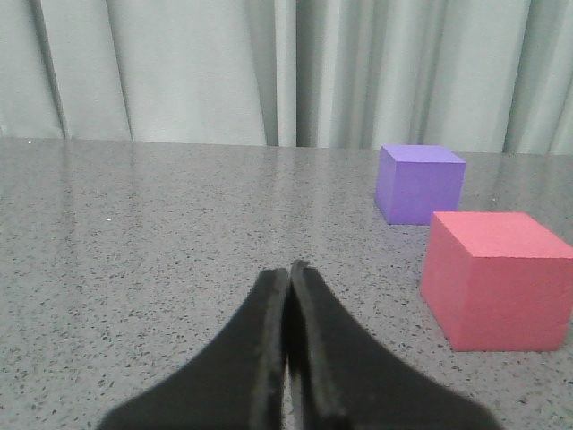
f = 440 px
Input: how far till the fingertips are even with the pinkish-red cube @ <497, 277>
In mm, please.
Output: 100
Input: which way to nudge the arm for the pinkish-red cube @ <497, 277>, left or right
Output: right
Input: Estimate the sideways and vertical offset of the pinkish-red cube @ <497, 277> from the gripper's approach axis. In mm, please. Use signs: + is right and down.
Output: [109, 47]
